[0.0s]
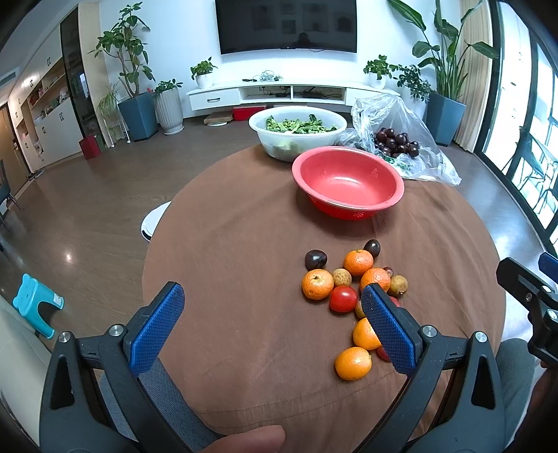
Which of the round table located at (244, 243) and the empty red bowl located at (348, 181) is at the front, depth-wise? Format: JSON {"result": "round table"}
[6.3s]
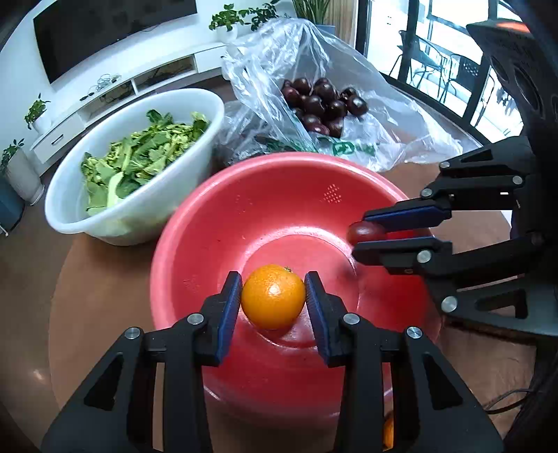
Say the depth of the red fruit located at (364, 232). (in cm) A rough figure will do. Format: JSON {"result_cm": 13}
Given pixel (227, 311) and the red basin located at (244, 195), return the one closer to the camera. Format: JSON {"result": "pixel (227, 311)"}
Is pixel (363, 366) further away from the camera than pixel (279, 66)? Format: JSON {"result": false}
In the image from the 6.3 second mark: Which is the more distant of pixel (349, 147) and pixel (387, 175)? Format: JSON {"result": "pixel (387, 175)"}
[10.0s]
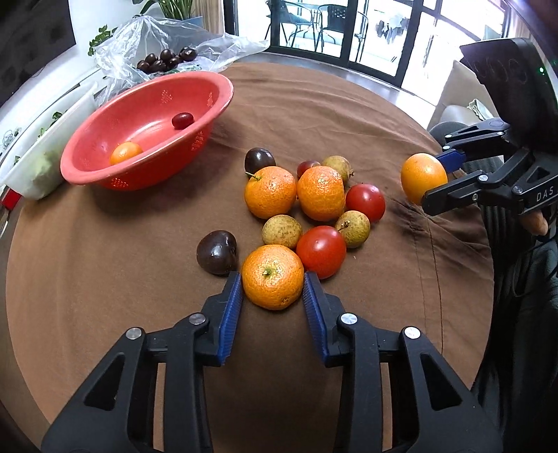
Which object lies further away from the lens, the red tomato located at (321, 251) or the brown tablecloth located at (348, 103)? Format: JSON {"result": "brown tablecloth"}
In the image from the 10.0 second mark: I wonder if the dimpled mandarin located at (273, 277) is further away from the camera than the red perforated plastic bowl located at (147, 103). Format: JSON {"result": false}
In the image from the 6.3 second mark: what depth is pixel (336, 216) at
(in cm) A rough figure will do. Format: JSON {"result_cm": 19}
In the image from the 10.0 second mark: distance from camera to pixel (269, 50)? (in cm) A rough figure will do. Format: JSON {"result_cm": 187}
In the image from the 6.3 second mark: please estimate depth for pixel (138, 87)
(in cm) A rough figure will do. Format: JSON {"result_cm": 121}
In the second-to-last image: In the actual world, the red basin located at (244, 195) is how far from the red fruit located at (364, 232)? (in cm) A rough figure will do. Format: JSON {"result_cm": 10}
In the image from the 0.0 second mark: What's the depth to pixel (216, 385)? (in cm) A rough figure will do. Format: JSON {"result_cm": 18}
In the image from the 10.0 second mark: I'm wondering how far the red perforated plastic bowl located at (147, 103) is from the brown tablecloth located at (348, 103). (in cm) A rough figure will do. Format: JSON {"result_cm": 29}
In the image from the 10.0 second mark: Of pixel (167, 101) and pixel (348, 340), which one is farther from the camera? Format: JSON {"result": "pixel (167, 101)"}
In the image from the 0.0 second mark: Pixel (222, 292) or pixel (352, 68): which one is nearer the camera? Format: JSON {"result": "pixel (222, 292)"}
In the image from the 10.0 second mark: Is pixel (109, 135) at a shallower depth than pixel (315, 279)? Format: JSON {"result": false}
